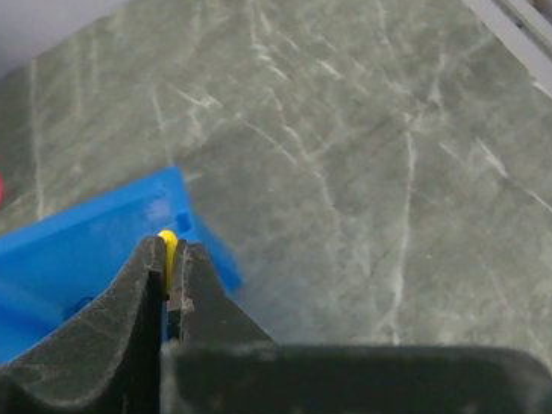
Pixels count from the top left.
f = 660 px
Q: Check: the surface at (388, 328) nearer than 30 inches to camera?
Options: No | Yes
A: Yes
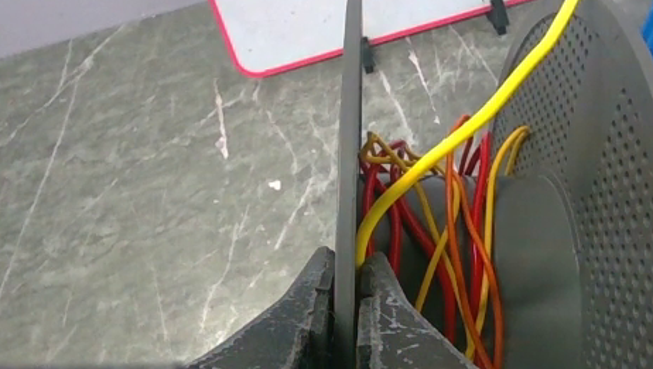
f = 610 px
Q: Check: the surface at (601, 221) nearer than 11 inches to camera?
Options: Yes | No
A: Yes
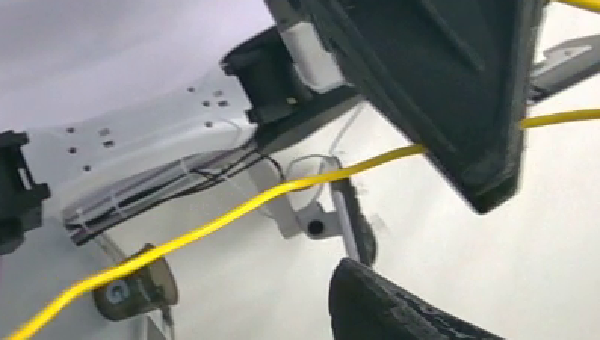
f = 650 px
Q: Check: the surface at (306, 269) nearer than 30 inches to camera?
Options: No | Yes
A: No
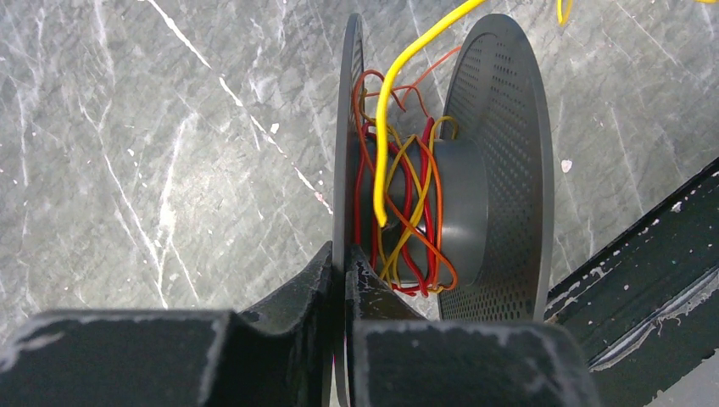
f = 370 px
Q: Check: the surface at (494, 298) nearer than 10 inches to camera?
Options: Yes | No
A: Yes
